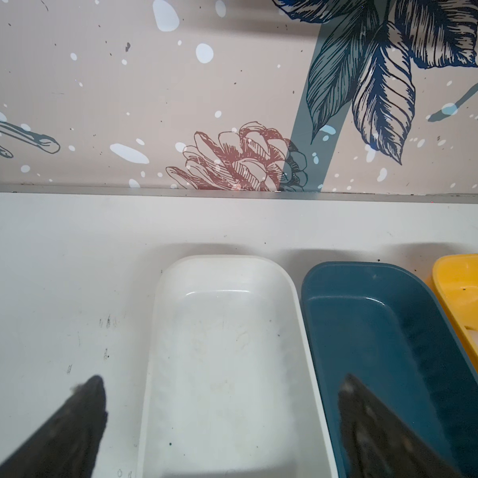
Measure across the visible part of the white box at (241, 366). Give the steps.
Real size ≈ 16.0 cm
Endpoints: (147, 366), (312, 366)
Size in pixels = 312 − 147 = 165 px
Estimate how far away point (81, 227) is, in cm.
42.9
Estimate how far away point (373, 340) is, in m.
0.349
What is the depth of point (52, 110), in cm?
41.1
